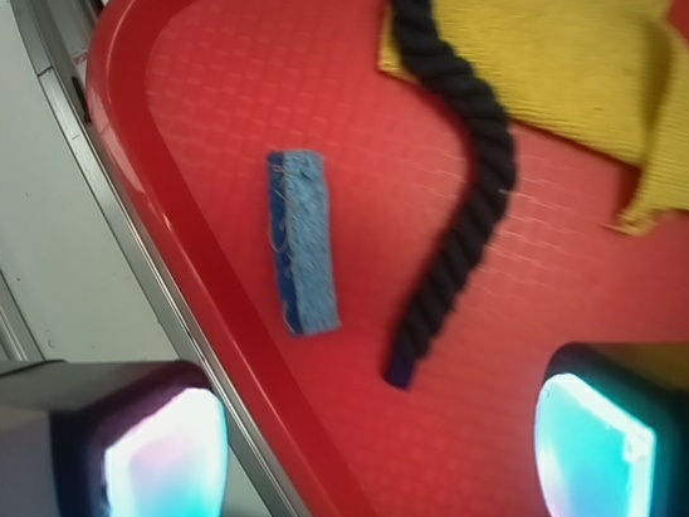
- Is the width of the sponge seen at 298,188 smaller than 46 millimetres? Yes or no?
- Yes
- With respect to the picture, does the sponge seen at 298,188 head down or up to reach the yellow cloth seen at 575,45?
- Up
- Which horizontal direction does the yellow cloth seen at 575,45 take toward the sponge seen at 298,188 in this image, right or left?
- Left
